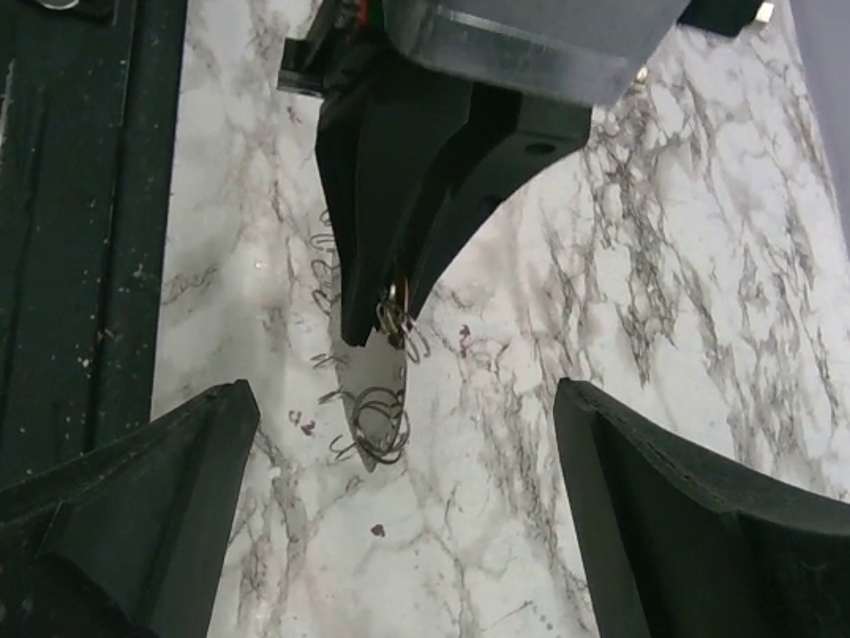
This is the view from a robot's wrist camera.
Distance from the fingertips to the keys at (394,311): 6.4 centimetres.
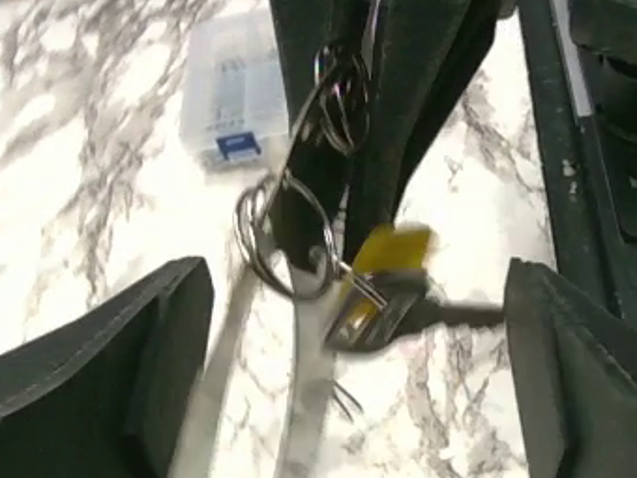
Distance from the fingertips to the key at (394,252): 2.9 centimetres.
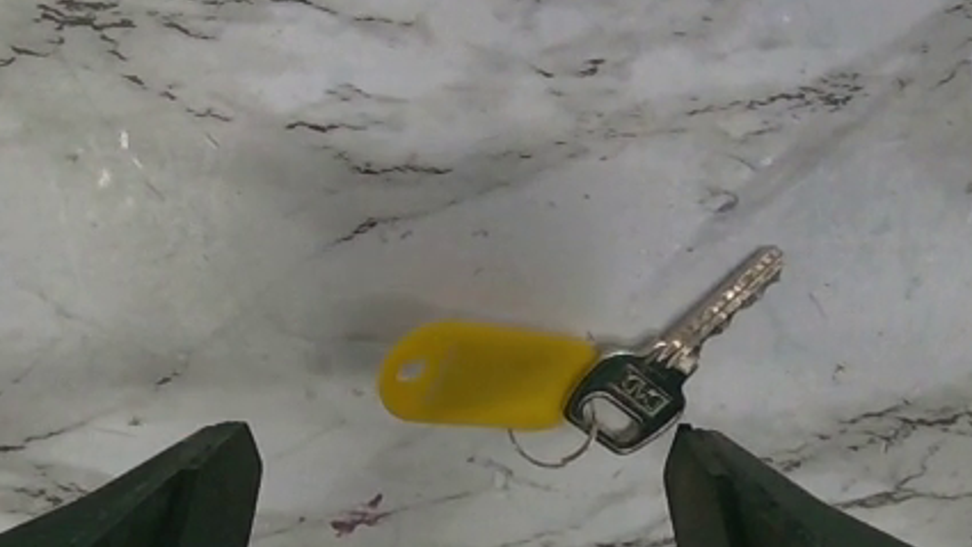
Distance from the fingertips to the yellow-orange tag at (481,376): 3.1 centimetres.
